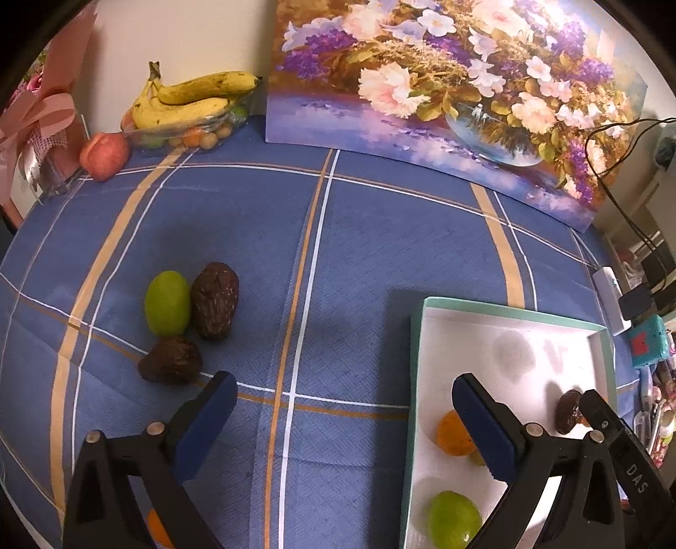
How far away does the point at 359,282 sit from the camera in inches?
8.40

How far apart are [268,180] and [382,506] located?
320mm

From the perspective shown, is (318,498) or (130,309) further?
(130,309)

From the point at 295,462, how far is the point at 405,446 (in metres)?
0.08

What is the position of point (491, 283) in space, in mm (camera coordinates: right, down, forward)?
(150, -14, 230)

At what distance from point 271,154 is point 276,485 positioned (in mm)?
341

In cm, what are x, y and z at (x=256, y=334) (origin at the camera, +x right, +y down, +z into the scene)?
(-6.3, 2.8, 18.3)

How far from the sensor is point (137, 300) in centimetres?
17.7

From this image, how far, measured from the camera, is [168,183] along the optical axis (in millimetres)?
242

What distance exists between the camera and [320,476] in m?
0.14

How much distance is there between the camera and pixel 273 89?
239mm

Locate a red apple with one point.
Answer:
(104, 155)

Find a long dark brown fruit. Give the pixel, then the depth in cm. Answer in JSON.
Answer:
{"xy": [214, 301], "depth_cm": 16.5}

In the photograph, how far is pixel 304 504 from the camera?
13.2 cm

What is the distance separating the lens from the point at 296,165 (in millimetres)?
275

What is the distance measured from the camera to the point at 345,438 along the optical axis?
159 mm

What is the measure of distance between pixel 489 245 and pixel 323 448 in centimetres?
26.1

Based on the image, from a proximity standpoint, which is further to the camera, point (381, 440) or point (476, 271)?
point (476, 271)

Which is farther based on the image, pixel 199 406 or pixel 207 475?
pixel 207 475
